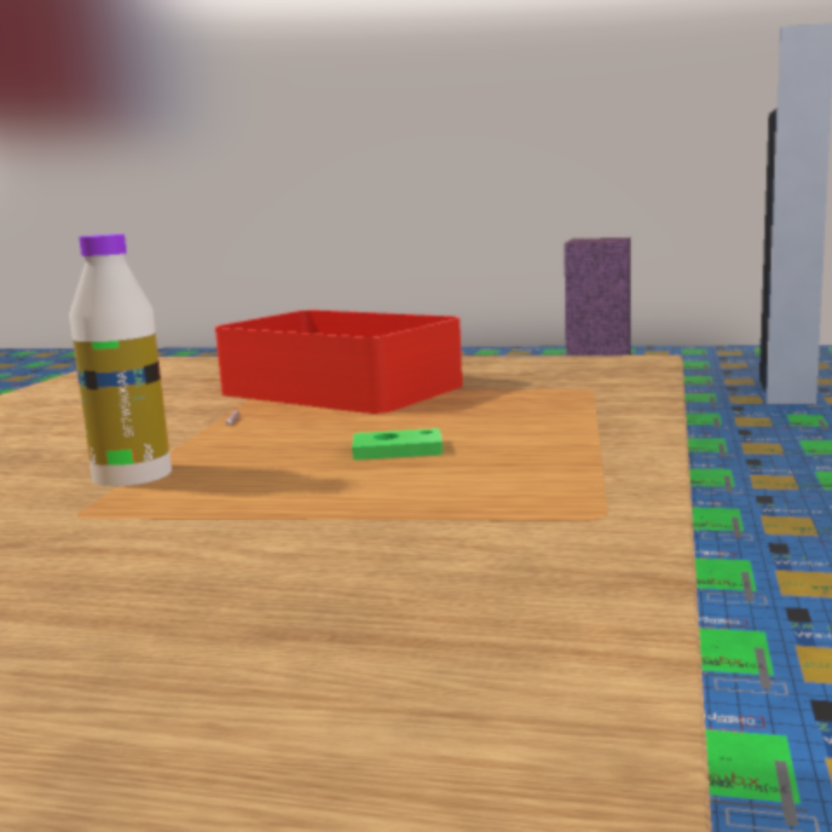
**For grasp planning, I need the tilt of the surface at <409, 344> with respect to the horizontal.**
90°

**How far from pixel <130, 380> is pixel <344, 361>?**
237 mm

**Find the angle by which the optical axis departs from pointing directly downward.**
77°

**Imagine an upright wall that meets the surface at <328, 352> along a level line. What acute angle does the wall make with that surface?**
0°

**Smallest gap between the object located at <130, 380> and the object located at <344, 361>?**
197 mm

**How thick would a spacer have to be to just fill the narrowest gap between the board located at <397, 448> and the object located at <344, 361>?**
107 mm

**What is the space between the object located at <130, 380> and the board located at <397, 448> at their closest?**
133 mm

